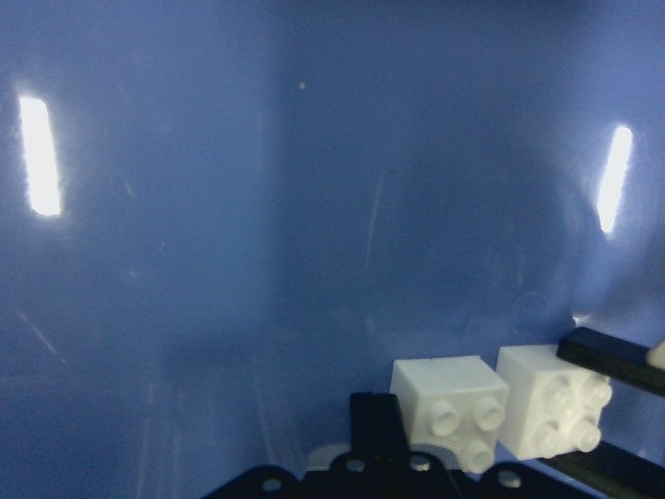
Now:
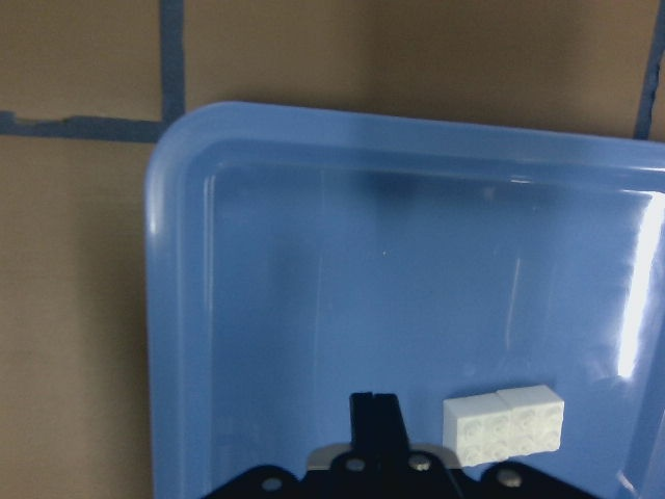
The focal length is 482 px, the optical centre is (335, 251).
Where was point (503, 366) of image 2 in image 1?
[505, 308]
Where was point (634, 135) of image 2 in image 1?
out of view
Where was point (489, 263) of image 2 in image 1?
[492, 121]
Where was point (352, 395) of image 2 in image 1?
on the gripper
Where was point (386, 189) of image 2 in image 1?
out of view
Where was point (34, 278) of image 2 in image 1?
out of view
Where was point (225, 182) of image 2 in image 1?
out of view
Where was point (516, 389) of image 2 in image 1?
[525, 345]
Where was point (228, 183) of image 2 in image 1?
out of view
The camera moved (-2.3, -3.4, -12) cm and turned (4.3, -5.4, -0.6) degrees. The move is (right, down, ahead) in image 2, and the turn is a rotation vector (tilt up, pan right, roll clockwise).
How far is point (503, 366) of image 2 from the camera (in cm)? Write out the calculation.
Same point in image 1: (505, 308)
Lens distortion: small
With the camera's turn undone = (505, 308) rotated by (-4.3, 5.4, 0.6) degrees = (560, 350)
Parallax in x = 560 - 503 = 57 px
Pixels from centre = 560 - 335 = 225 px
Depth = (focal length * move right - pixels from centre * move ahead) / parallax = (482 * (-2.3) - 225 * (-12)) / 57 = (-1108.6 - (-2700)) / 57 = 1591.4 / 57 = 27.9 cm
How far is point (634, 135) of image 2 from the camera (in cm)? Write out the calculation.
Same point in image 1: out of view, so can't triangulate
Estimated depth ≈ 26.0 cm
